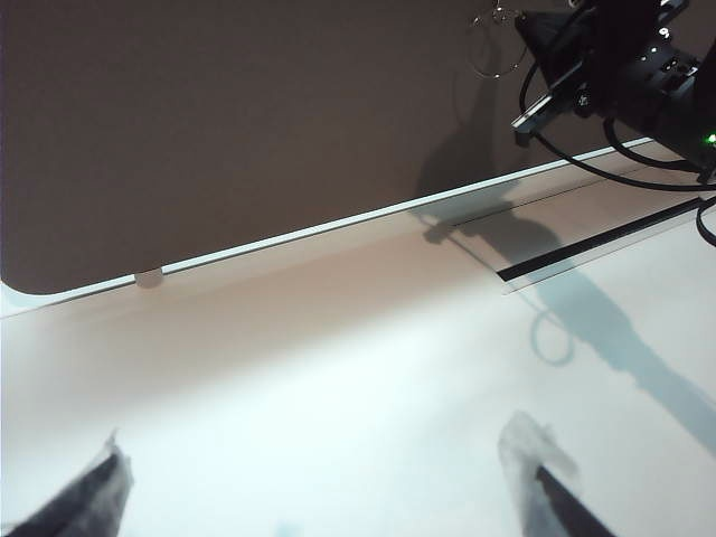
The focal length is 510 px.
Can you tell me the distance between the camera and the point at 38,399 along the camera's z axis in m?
0.374

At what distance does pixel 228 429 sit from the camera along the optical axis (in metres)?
0.379

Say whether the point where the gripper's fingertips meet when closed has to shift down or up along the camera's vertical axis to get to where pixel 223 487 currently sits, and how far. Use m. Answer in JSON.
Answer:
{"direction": "down", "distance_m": 0.111}

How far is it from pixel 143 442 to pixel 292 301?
169mm

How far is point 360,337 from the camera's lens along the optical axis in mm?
455

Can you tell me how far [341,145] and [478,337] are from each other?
0.216 metres

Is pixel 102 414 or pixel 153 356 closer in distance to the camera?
pixel 102 414

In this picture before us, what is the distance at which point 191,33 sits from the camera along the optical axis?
32.3 centimetres

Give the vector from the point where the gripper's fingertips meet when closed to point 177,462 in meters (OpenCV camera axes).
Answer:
(-0.124, 0.097, 0.263)

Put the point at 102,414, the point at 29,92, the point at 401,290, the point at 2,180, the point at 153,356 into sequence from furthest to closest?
the point at 401,290 > the point at 153,356 > the point at 102,414 > the point at 2,180 > the point at 29,92

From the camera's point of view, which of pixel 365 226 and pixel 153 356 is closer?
pixel 153 356

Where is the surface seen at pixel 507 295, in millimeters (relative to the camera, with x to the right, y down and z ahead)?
(142, 27, 517)

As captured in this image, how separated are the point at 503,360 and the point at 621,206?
329 millimetres

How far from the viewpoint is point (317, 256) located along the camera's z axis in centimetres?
51.9

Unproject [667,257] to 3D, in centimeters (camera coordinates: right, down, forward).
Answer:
(35.0, -1.4, 59.7)

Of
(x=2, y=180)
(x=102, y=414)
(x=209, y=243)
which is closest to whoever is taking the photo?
(x=2, y=180)

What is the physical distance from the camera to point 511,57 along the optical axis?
0.488 m

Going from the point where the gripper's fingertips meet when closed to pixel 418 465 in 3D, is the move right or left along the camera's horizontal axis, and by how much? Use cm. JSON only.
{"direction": "right", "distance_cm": 4.8}

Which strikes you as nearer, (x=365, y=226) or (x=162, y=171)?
(x=162, y=171)

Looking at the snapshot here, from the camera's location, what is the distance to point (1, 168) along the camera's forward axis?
1.051ft

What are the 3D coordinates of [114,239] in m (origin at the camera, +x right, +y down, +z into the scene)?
(-0.199, -0.024, 0.402)

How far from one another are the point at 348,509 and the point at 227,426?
0.107 metres

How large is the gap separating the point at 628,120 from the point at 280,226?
0.303m

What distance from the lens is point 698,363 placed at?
48.8 cm

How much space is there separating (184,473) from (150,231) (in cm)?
18.9

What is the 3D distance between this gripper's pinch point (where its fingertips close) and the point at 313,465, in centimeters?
29.5

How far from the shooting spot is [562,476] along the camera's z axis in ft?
1.277
